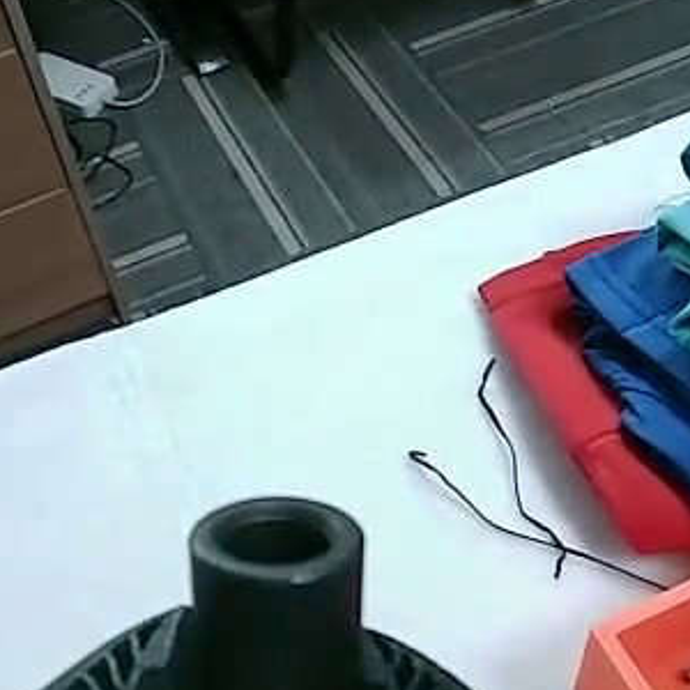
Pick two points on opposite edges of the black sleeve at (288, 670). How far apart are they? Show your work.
Physical span ≈ 2.2 cm
Edges: (187, 670), (364, 670)
Span in the image = 364 - 187 = 177 px
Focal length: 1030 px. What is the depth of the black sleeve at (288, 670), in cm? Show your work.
Distance from the camera = focal length · physical span / span in the image = 1030 · 2.2 / 177 = 12.8 cm
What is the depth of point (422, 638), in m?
0.351
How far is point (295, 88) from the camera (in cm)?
149.8
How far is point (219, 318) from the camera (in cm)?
43.8
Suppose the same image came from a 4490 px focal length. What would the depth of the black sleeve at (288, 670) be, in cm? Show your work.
Distance from the camera = focal length · physical span / span in the image = 4490 · 2.2 / 177 = 55.8 cm
